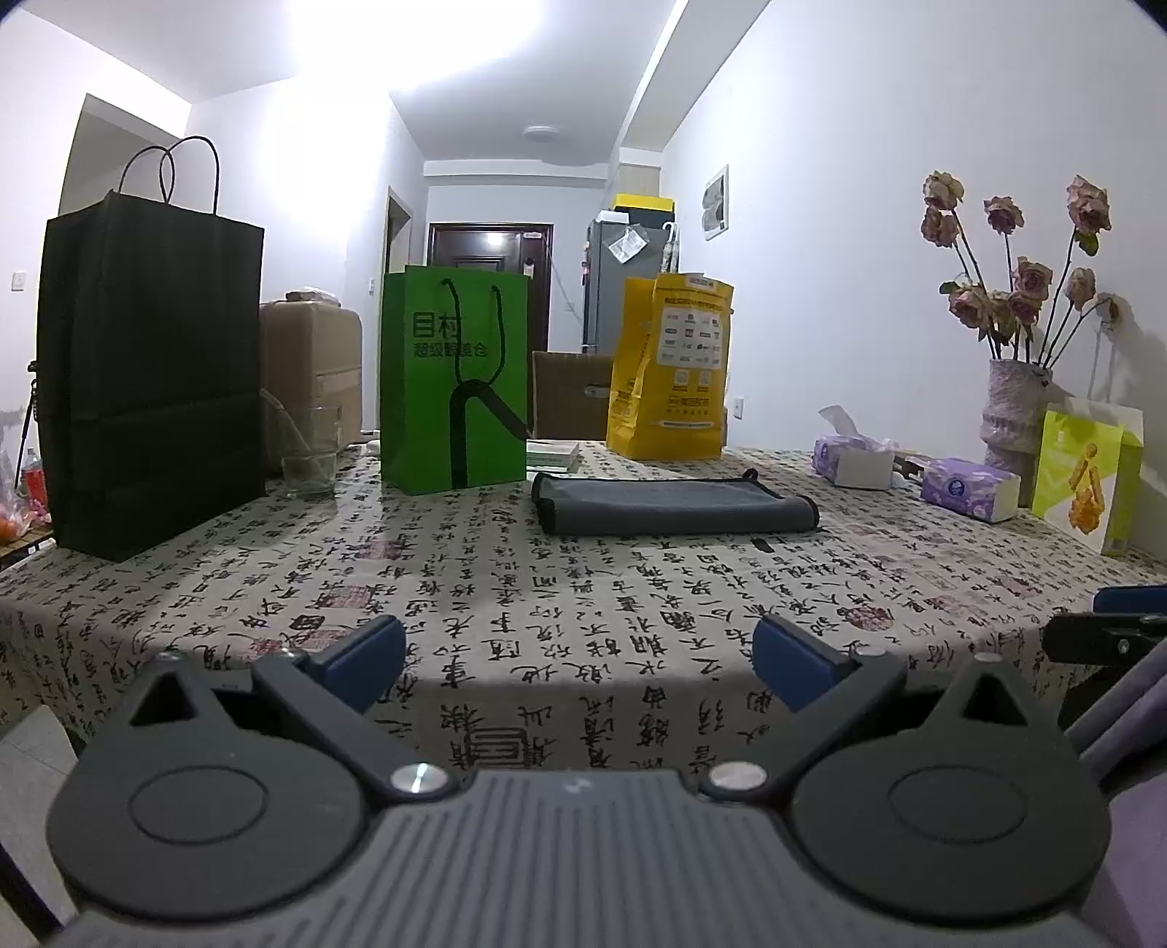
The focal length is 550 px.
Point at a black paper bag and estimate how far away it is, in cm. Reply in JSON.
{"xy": [147, 314], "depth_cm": 35.5}
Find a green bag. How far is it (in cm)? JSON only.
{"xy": [451, 327], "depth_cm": 60.9}
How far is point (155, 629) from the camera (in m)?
0.269
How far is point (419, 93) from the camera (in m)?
2.908
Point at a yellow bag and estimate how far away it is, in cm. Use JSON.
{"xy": [666, 402], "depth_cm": 86.3}
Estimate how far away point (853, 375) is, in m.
1.407
